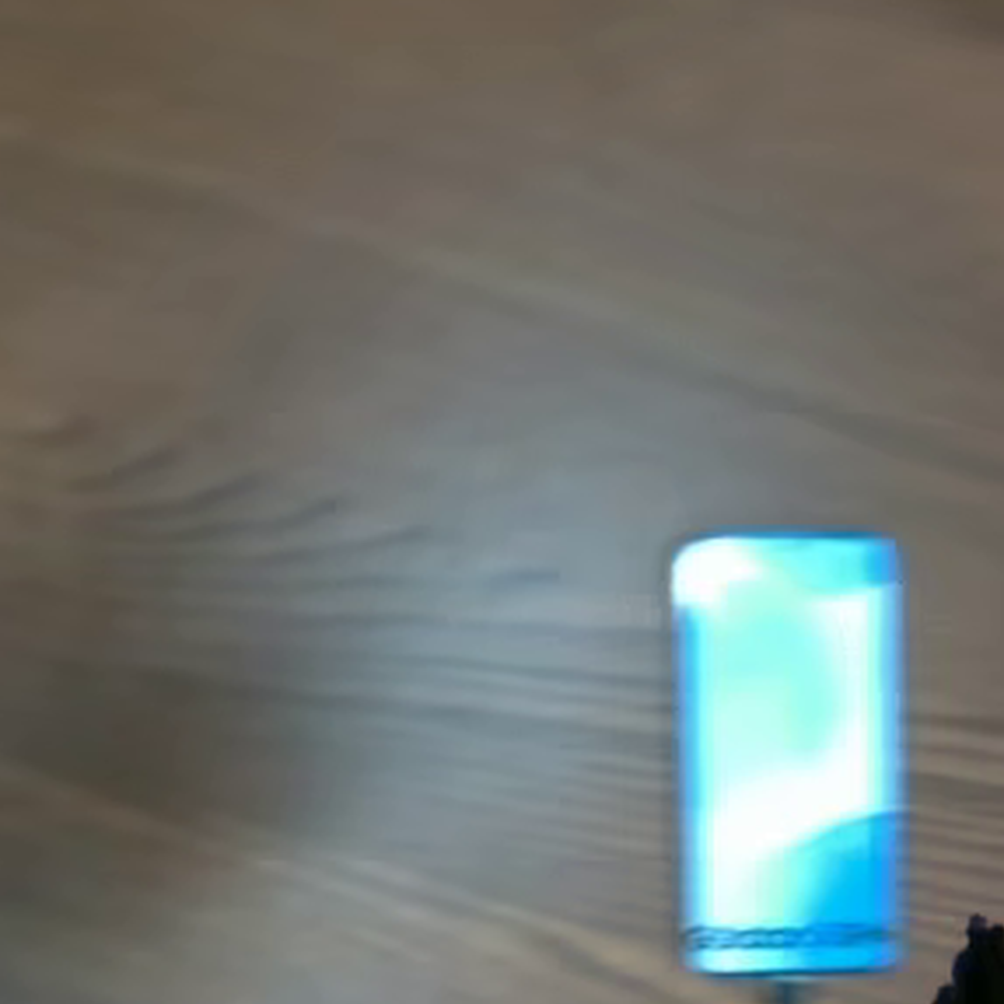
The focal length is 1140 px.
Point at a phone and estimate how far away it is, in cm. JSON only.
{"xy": [792, 753], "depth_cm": 40.6}
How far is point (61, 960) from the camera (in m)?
0.39
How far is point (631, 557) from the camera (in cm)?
41.2
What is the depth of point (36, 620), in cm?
39.6
